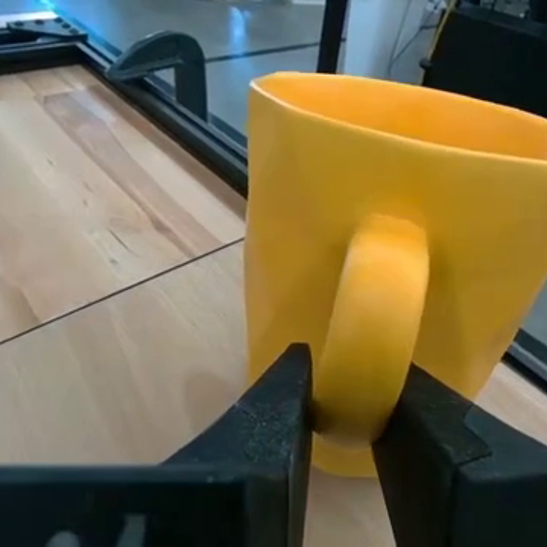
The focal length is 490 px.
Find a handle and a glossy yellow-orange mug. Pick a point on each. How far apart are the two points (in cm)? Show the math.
Handle: at (362, 365), depth ~ 7.9 cm
Glossy yellow-orange mug: at (426, 189), depth ~ 9.1 cm
Offset in the image plane ~ 3.3 cm
Depth offset = 9.1 - 7.9 = 1.2 cm
Total distance = sqrt(offset in the image plane**2 + depth offset**2) = sqrt(3.3**2 + 1.2**2) = 3.5 cm
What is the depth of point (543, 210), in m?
0.095
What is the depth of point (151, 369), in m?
0.182
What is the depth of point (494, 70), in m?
2.032
